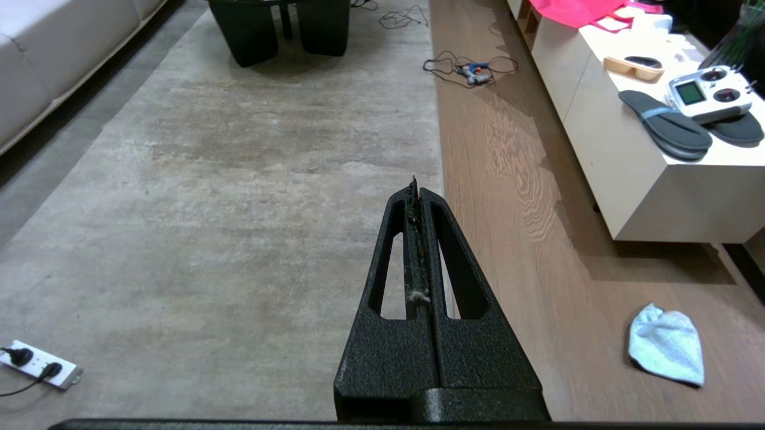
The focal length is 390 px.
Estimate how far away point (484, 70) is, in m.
1.94
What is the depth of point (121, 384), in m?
0.97
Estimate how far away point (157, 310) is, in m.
1.09
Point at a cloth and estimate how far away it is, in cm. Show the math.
Position in the image: (666, 343)
Opposite edges: (660, 376), (679, 311)
Size in the image = sqrt((679 - 660)^2 + (376 - 311)^2) = 68 px
Physical size ≈ 18.1 cm
Distance from the camera = focal length * physical size / size in the image = 390 * 18.1 / 68 = 103.8 cm
